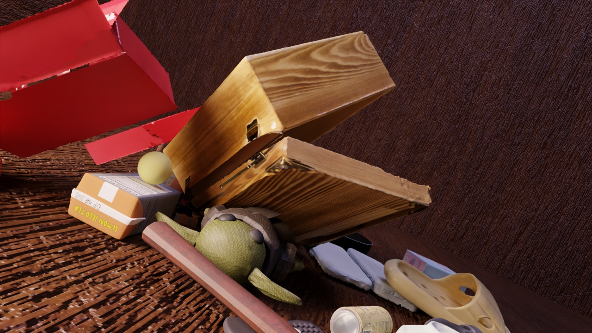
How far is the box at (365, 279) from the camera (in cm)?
78.0
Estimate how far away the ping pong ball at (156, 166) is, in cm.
51.0
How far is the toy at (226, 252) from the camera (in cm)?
49.1
